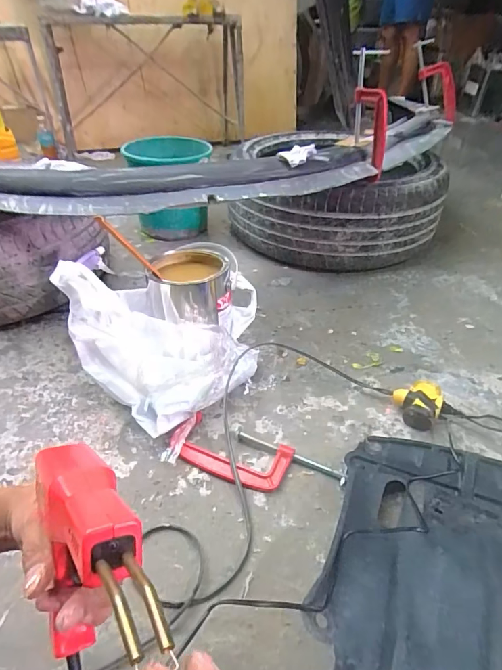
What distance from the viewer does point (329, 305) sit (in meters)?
1.078

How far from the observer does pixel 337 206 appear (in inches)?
42.40

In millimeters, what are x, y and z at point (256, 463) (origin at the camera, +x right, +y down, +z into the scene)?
(8, 216, 695)

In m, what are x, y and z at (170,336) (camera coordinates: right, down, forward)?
(-0.149, 0.002, 0.765)

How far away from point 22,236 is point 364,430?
80.1 cm

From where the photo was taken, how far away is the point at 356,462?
68.4 centimetres

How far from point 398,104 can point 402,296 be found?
88.7 cm

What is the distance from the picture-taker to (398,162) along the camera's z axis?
1083 millimetres

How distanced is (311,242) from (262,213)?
15.9 cm

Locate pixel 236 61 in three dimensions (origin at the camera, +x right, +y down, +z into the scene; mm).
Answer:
(-65, -1212, 1846)

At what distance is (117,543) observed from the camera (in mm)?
208

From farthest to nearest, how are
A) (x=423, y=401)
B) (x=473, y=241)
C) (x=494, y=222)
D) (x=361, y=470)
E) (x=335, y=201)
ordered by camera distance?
(x=494, y=222)
(x=473, y=241)
(x=335, y=201)
(x=423, y=401)
(x=361, y=470)

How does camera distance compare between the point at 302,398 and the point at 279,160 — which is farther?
the point at 279,160

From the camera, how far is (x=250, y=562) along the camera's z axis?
573 mm

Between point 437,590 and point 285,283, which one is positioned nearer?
point 437,590

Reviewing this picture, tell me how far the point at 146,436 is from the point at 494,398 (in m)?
0.670

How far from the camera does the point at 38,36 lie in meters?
1.611

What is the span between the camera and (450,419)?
757mm

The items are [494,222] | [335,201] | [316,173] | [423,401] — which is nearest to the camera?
[423,401]

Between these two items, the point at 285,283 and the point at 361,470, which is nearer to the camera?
the point at 361,470

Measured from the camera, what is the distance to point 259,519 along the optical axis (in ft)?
2.038

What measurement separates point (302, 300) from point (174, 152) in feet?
2.058

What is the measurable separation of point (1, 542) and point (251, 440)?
0.419m
